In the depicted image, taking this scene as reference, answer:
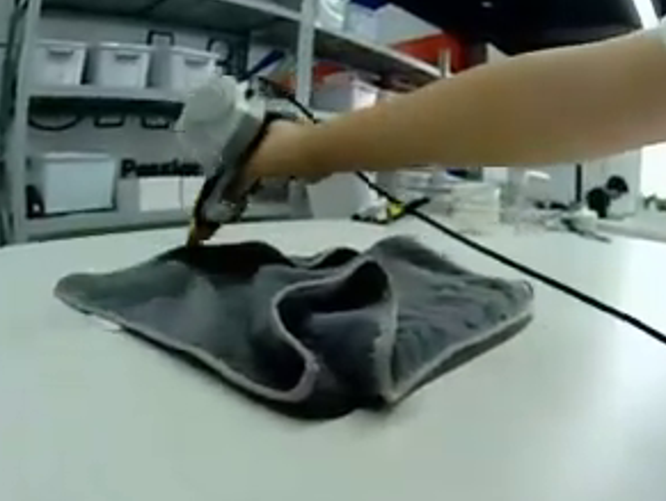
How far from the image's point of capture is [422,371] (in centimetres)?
26.0

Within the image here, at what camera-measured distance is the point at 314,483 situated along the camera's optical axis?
16.7 cm

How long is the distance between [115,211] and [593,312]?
219.7 cm

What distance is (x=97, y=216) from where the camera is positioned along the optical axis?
197.8cm

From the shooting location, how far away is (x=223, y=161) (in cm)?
45.3

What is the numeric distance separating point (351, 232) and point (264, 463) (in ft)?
2.960

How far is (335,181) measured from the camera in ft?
8.788

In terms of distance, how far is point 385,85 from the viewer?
4.180 m

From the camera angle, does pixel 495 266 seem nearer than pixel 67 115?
Yes

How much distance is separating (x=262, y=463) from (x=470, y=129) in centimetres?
28.1

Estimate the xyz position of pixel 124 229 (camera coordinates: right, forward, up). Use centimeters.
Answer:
(-111.3, 244.7, 13.3)

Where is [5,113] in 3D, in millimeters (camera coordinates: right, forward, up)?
(-1637, 1987, 750)

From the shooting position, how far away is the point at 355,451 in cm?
19.2

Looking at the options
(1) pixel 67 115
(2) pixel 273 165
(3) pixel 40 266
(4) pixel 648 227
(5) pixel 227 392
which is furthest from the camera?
(4) pixel 648 227

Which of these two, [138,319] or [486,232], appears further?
[486,232]

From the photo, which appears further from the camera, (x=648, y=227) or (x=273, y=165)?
(x=648, y=227)

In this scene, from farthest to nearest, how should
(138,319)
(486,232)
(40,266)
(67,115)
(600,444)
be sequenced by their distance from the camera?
(67,115)
(486,232)
(40,266)
(138,319)
(600,444)

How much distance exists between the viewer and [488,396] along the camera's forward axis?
9.85 inches

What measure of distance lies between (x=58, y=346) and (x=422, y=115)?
1.052ft

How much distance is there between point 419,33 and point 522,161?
4.781m

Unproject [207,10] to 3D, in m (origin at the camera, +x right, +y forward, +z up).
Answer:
(-0.692, 2.417, 1.355)

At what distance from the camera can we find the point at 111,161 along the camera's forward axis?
214.3 cm

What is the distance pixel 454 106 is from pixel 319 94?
305.1cm
